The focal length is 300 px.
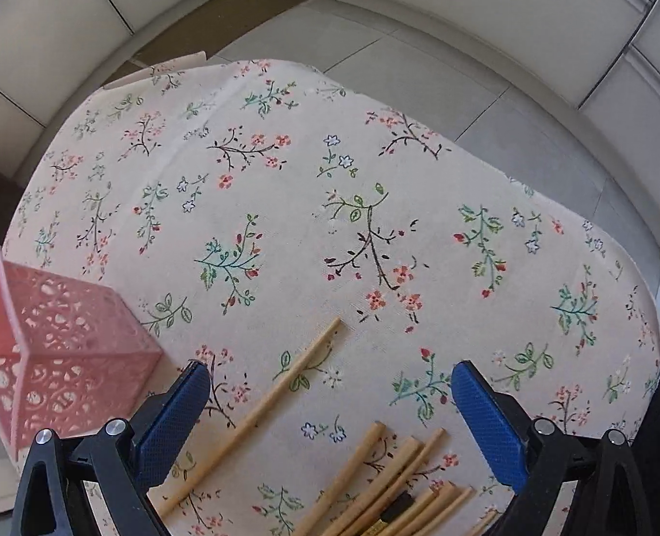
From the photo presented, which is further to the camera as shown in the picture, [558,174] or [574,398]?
[558,174]

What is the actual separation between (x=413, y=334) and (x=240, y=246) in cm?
10.9

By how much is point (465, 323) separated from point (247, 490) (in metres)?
0.161

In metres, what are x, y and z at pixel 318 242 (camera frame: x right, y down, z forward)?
(-0.006, -0.014, 0.164)

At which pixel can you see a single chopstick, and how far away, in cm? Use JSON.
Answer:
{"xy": [251, 420], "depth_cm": 14.5}

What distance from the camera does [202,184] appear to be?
181mm

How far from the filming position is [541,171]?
0.435m

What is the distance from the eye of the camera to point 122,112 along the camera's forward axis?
8.16 inches

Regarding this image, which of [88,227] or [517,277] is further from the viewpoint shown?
[88,227]

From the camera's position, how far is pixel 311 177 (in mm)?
173

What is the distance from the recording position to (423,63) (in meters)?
0.509

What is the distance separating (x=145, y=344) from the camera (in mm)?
149

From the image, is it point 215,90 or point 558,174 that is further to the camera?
point 558,174

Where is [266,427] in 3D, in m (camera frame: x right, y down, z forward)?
(-0.035, 0.087, 0.145)

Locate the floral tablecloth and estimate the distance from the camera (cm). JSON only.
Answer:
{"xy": [312, 199], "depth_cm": 17.0}

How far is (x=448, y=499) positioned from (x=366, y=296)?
133 mm

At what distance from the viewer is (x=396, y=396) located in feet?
0.468

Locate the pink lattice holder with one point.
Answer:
[61,348]

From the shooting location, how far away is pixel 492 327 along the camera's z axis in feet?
0.475

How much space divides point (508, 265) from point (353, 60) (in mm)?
581
